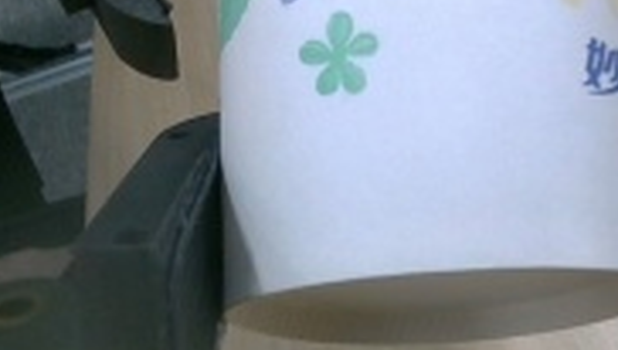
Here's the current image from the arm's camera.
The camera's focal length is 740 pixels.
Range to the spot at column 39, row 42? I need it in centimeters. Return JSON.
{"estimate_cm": 155.4}
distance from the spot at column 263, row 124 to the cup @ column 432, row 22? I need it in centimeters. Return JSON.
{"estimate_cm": 1.9}
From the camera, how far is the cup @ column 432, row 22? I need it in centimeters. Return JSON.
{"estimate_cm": 6.4}
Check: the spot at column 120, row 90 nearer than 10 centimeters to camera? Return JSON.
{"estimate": false}
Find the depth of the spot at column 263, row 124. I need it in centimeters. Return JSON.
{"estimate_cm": 7.1}
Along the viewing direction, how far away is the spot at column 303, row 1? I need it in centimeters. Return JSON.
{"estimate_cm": 6.8}
